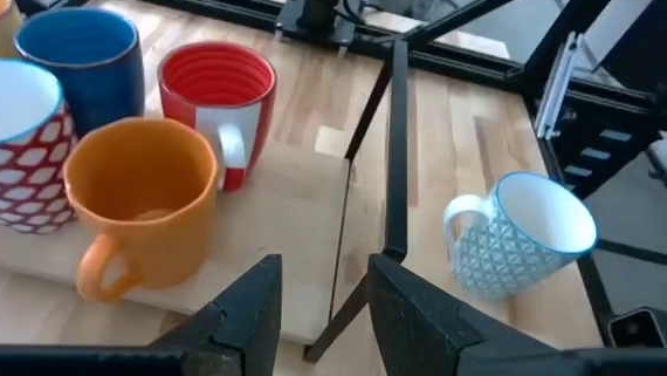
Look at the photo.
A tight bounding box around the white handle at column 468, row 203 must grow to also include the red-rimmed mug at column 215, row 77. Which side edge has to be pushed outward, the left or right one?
Left
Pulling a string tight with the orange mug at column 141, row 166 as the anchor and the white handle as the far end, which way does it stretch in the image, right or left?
Right
